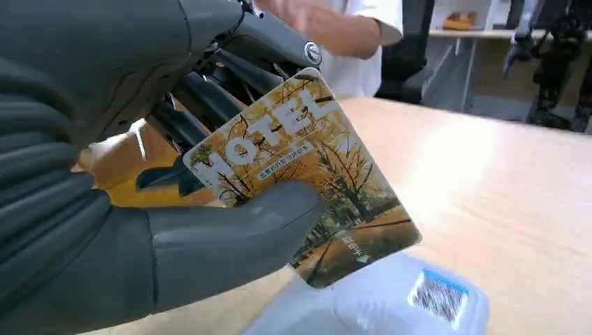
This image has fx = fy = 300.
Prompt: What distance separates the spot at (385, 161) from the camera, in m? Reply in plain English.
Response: Seen from the camera, the spot at (385, 161) lies at a depth of 0.353 m.

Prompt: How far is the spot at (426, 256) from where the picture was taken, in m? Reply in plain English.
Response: The depth of the spot at (426, 256) is 0.223 m.

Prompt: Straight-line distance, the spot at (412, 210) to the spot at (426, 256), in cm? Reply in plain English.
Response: The vector from the spot at (412, 210) to the spot at (426, 256) has a length of 5.7 cm.

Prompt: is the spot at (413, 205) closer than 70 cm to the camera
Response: yep

